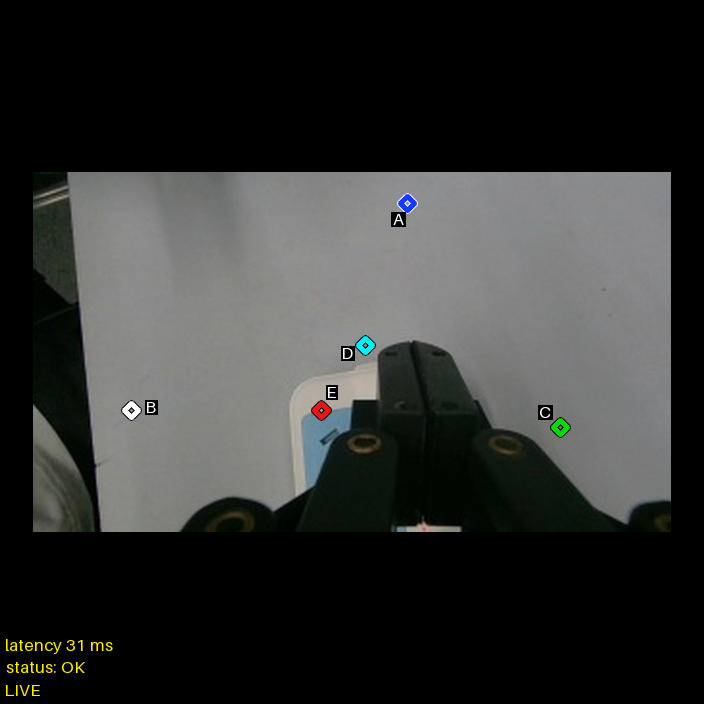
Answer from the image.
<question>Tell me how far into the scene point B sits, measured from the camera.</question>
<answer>Estimated at 8.4 inches.</answer>
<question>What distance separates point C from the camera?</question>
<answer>Around 6.9 inches.</answer>
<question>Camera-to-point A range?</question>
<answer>Depth: 8.8 inches.</answer>
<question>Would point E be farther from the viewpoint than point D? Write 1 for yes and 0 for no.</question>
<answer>0</answer>
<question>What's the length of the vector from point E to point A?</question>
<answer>The distance is about 5.0 inches.</answer>
